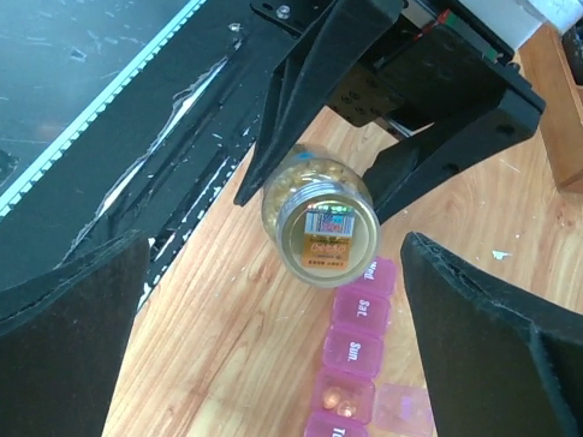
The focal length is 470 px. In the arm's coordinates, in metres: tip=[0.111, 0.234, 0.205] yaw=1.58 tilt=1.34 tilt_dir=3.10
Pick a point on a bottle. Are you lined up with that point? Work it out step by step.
Bottle: at (319, 220)
Where the gripper would land if lowered vertically: (223, 338)
Offset right in the picture ≈ 0.020 m
Offset up in the picture ≈ 0.017 m
Picture right, in the arm's axes = (cos(yaw), sin(yaw)) = (cos(1.58), sin(1.58)) = (-0.009, 1.000)
Picture up, in the arm's axes = (-sin(yaw), cos(yaw)) = (-1.000, -0.009)
Move = offset right · picture right + offset up · picture up = 0.020 · (-0.009, 1.000) + 0.017 · (-1.000, -0.009) = (-0.017, 0.020) m
Target = tip + move = (0.111, 0.234) + (-0.017, 0.020) = (0.094, 0.254) m
Length of the move = √((-0.017)² + 0.020²) = 0.026 m
Lined up (within 0.02 m)? 0.026 ≥ 0.02, so no
